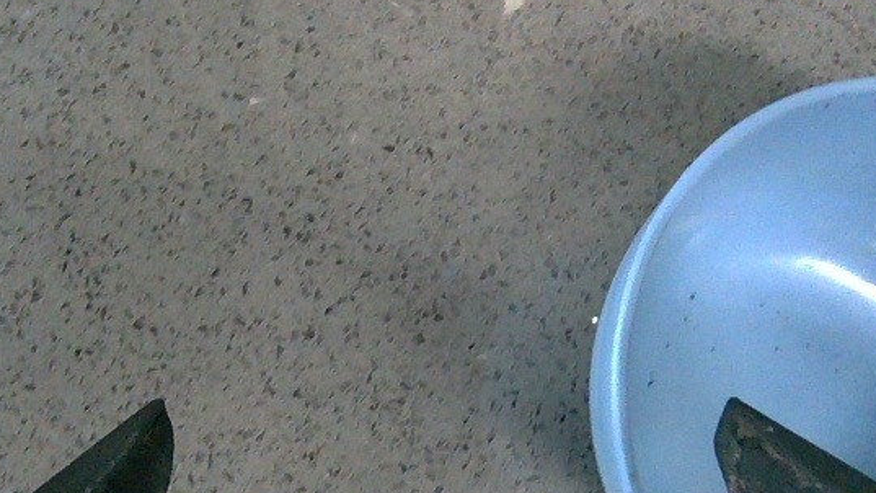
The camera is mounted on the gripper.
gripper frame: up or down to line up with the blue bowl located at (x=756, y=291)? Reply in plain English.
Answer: You'd move down.
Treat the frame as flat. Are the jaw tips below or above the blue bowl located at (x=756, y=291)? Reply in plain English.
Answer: In the frame, the jaw tips are below the blue bowl located at (x=756, y=291).
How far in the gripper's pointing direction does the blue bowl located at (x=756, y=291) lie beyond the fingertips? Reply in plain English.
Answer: About 7.7 cm, forward only.
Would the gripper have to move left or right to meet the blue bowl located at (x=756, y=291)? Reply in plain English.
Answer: That's right.
